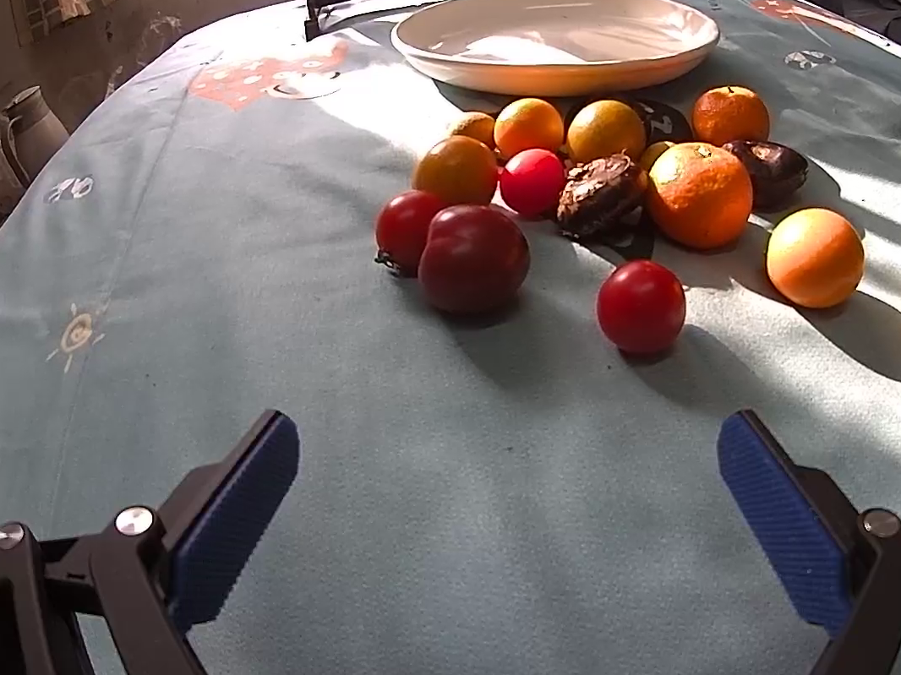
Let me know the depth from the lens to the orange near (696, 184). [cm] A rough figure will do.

It's roughly 19 cm from the lens.

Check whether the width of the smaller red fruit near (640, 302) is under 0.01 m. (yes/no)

no

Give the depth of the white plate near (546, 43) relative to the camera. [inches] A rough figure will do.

Its depth is about 16 in.

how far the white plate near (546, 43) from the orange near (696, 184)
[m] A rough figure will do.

approx 0.27 m

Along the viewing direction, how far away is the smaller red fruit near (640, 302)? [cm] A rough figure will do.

The camera is 16 cm from the smaller red fruit near (640, 302).

